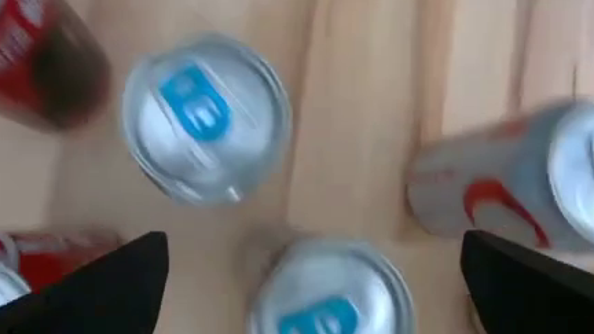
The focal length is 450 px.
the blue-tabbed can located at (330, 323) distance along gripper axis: 15 millimeters
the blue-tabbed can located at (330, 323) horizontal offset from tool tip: 6 millimeters to the right
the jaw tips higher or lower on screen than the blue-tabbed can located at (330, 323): higher
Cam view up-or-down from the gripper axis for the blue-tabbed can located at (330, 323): down
